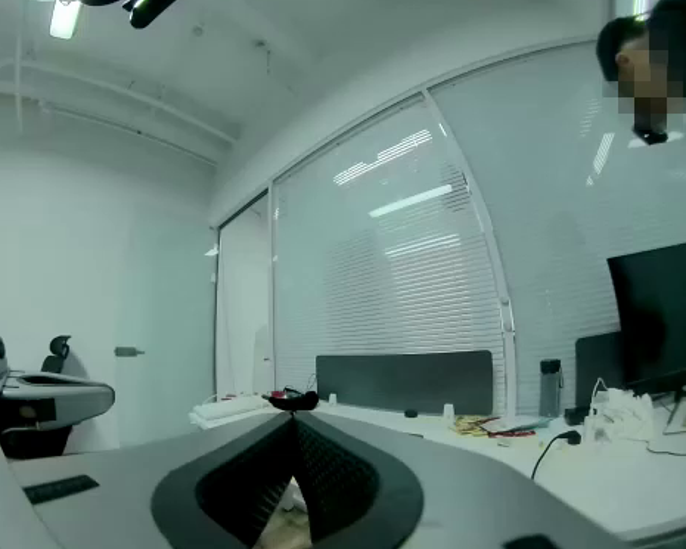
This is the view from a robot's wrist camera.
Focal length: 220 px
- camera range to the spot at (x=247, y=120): 2.00 m.
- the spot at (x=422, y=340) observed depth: 0.86 m.
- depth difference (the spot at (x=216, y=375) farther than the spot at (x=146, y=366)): 0.45 m.
